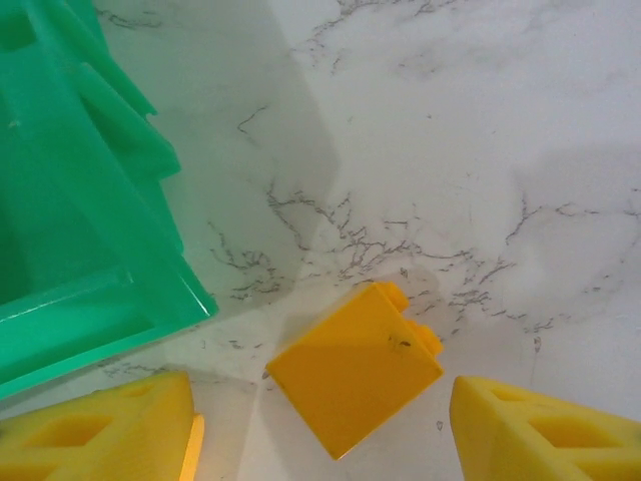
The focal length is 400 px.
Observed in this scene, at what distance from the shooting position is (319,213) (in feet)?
0.468

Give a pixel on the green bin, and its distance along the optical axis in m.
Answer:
(90,261), 0.138 m

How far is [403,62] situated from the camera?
148 millimetres

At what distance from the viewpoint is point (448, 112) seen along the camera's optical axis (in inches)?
5.77

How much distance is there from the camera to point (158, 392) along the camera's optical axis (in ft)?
0.257

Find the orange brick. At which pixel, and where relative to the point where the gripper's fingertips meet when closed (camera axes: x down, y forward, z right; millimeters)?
(353, 366), offset (-2, 16, 8)

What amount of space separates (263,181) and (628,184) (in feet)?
0.443

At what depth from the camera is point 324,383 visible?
109mm

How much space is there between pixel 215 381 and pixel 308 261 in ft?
0.174

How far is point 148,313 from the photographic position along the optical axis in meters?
0.102

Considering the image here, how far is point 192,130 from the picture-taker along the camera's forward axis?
14.5 cm

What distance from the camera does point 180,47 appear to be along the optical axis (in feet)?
0.485

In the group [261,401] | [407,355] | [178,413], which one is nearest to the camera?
[178,413]

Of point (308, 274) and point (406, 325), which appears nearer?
point (406, 325)

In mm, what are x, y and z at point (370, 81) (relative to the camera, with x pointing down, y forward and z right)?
(-61, 147, 19)

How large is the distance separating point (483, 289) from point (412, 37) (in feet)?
0.321

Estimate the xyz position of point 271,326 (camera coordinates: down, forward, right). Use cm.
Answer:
(2.9, 13.9, -1.7)

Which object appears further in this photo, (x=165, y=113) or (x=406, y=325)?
(x=165, y=113)

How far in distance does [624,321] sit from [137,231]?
162 mm
